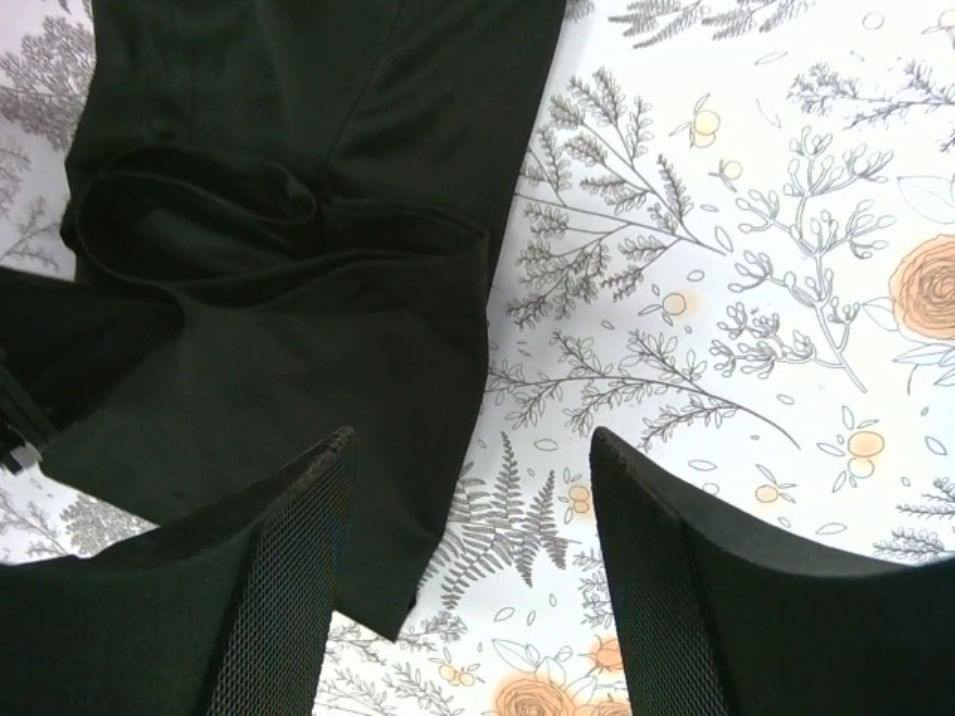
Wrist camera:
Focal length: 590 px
Q: The black cloth at pixel <293, 170> sideways from the fingers: how far?
A: 7.7 cm to the left
Q: How far is the black cloth at pixel <293, 170> beyond where the jaws currently end, along the gripper axis?
A: roughly 13.7 cm
